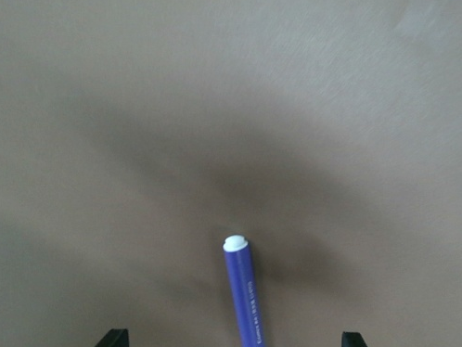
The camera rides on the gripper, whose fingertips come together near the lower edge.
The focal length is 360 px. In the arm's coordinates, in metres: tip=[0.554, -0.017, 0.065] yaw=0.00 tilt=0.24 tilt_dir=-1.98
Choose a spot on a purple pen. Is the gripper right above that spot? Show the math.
Purple pen: at (238, 259)
Going straight down, the gripper lands at: (252, 271)
Offset right in the image ≈ -0.008 m
Offset up in the image ≈ 0.010 m
Image right, in the arm's axes = (cos(yaw), sin(yaw)) = (cos(0.00), sin(0.00)) = (1.000, 0.000)
Image up, in the arm's axes = (-sin(yaw), cos(yaw)) = (0.000, 1.000)
Move = offset right × image right + offset up × image up = -0.008 × (1.000, 0.000) + 0.010 × (0.000, 1.000) = (-0.008, 0.010) m
Goal = tip + move = (0.554, -0.017) + (-0.008, 0.010) = (0.546, -0.007) m
Distance to move = √((-0.008)² + 0.010²) = 0.013 m
Lined up (within 0.02 m)? 0.013 < 0.02, so yes
